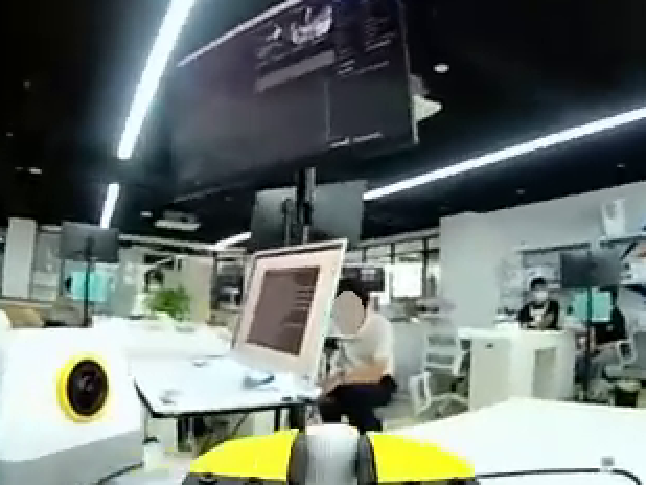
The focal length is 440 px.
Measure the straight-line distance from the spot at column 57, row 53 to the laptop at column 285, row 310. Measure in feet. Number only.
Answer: 10.5
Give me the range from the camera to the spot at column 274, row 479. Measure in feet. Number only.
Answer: 0.3
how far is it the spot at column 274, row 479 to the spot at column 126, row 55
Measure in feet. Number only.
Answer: 11.3
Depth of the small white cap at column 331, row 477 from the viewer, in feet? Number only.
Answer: 0.4
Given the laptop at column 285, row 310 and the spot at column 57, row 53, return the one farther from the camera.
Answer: spot at column 57, row 53
